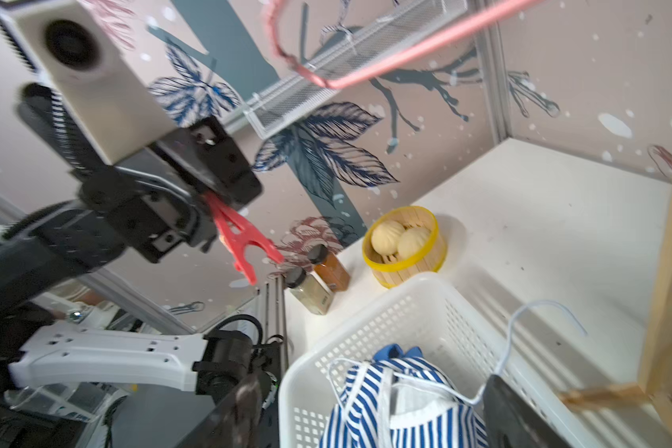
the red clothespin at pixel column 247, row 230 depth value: 15.6 cm
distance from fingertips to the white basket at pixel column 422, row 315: 31.6 cm
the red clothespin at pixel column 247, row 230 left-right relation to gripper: left
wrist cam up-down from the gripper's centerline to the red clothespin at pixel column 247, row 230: up by 2.0 cm
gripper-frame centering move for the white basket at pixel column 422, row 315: right by 7.6 cm, down by 18.7 cm
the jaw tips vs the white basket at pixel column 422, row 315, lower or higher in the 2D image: lower
